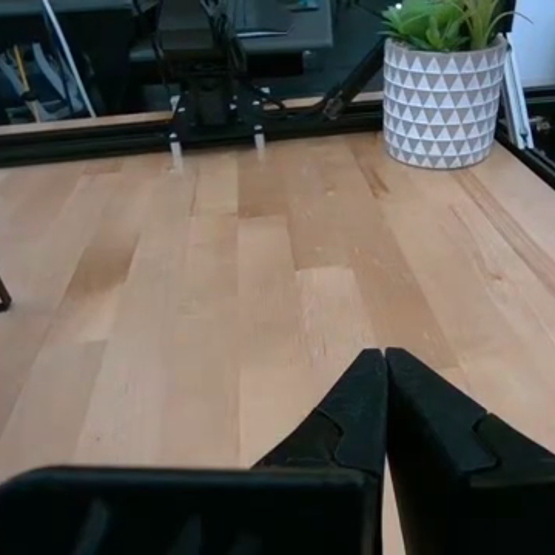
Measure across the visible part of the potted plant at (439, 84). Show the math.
Actual size ≈ 13.3 cm
Edge pixels: (384, 84), (501, 84)
Size in pixels = 501 - 384 = 117 px
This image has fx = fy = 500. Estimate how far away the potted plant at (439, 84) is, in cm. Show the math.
Distance from the camera = focal length * actual size / size in pixels = 500 * 13.3 / 117 = 56.8 cm
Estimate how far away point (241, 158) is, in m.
0.64
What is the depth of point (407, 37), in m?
0.56
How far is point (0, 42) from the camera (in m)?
0.95
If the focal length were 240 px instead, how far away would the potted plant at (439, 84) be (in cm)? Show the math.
Distance from the camera = focal length * actual size / size in pixels = 240 * 13.3 / 117 = 27.3 cm
